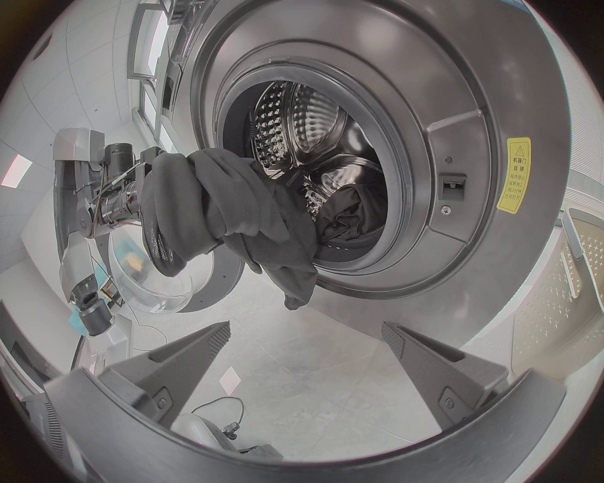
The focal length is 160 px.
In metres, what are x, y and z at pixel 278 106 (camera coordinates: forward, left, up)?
(0.395, 0.072, 0.398)

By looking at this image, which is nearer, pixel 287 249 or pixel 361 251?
pixel 287 249

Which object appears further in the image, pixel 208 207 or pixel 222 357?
pixel 222 357

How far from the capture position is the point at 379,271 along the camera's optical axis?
0.22 m

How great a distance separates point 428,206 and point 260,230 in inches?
6.51

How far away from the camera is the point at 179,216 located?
0.11 metres

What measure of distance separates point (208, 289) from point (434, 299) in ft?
1.70

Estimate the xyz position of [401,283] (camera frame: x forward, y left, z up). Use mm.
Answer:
(202, -137, -59)

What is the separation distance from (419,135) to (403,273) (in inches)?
6.36

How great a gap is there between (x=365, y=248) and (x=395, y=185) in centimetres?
15.4

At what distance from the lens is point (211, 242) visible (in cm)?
13.6

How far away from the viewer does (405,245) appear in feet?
0.53

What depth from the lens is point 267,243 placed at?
0.624 ft

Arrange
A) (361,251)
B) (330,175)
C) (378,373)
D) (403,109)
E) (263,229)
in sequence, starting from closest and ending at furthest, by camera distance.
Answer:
(403,109) < (263,229) < (361,251) < (378,373) < (330,175)

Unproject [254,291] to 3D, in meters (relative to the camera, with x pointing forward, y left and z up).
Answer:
(0.793, 0.249, -0.257)

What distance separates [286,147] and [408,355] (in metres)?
0.60

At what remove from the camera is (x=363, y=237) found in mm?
288

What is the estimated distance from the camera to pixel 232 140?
240mm

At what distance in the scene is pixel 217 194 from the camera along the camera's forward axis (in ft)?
0.42

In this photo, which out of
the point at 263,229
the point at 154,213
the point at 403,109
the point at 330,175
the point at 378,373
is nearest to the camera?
the point at 403,109

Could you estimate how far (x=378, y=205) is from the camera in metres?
0.28

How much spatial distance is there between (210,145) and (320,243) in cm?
30.3
